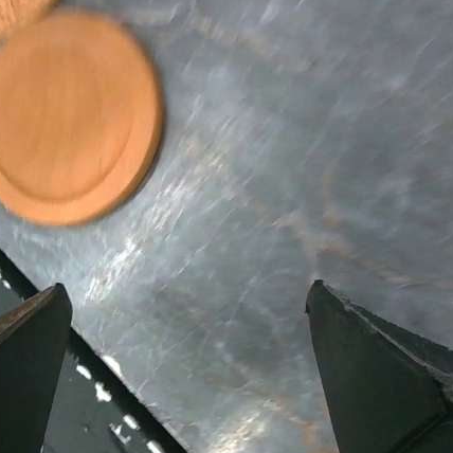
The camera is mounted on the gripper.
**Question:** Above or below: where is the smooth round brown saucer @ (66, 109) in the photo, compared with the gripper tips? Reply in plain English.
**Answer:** In the photo, the smooth round brown saucer @ (66, 109) is above the gripper tips.

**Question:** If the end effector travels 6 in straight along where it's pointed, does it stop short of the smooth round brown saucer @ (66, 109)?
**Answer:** No.

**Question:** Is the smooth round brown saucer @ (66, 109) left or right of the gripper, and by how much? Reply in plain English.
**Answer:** Compared with the fingertips, the smooth round brown saucer @ (66, 109) sits off to the side by 5 cm to the left.

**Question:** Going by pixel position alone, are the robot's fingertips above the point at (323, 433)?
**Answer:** Yes.

